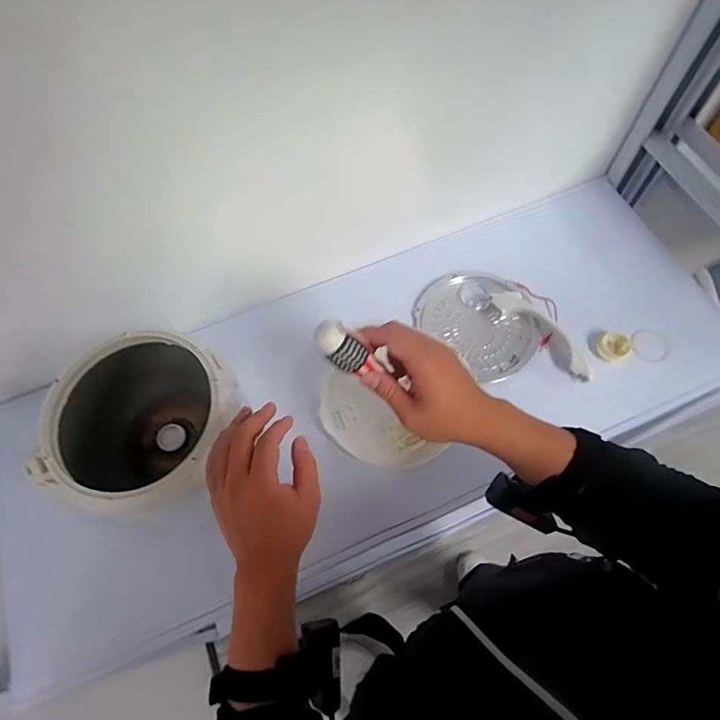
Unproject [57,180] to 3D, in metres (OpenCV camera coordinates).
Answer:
(-0.438, -0.260, 0.690)

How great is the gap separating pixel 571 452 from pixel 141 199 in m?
0.724

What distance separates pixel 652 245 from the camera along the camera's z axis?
837 mm

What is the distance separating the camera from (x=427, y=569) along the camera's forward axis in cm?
161.5

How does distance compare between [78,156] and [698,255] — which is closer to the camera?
[78,156]

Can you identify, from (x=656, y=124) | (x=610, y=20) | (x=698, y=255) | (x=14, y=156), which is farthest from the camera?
(x=698, y=255)

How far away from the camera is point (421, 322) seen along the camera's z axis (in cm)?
75.7

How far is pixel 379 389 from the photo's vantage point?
0.454m

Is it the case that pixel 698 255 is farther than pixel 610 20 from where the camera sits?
Yes

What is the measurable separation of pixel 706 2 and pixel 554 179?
0.313 m

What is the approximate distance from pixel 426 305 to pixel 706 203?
46.9 cm

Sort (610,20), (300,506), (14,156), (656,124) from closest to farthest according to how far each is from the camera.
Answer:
1. (300,506)
2. (14,156)
3. (610,20)
4. (656,124)

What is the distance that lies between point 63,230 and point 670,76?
96.1 cm

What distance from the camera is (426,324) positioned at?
757 millimetres

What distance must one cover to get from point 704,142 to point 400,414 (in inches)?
30.01

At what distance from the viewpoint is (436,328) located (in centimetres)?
76.0

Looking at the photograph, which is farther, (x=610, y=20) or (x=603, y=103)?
(x=603, y=103)

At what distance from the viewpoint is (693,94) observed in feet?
2.507

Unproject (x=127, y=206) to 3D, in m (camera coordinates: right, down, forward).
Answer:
(-0.370, -0.245, 0.759)

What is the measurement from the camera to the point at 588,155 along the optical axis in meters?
0.877

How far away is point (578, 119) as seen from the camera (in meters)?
0.835

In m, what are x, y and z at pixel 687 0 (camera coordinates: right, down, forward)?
(0.460, -0.506, 0.671)

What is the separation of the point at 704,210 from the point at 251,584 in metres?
0.848
